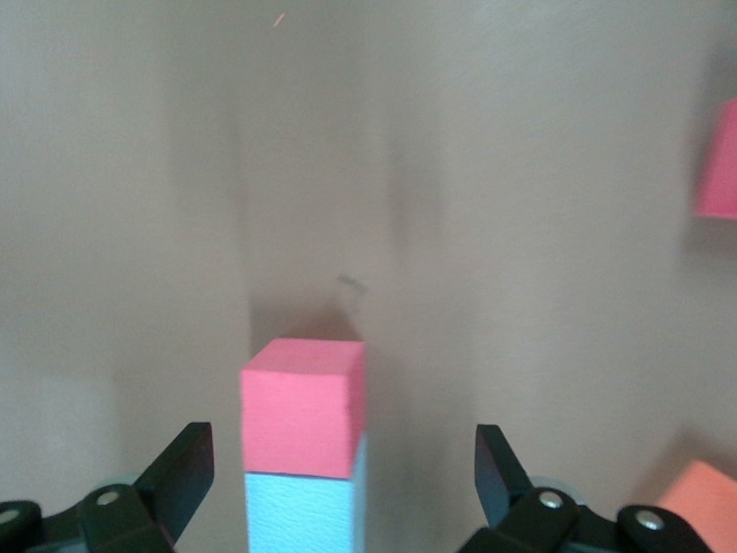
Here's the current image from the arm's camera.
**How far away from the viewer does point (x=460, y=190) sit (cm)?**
26.5 centimetres.

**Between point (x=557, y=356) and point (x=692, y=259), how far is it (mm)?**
93 millimetres.

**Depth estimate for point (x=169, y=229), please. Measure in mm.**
289 millimetres.

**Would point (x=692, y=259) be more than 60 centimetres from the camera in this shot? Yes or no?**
No.

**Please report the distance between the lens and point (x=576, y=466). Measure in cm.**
28.2 centimetres.

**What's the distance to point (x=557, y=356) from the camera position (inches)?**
10.7 inches.

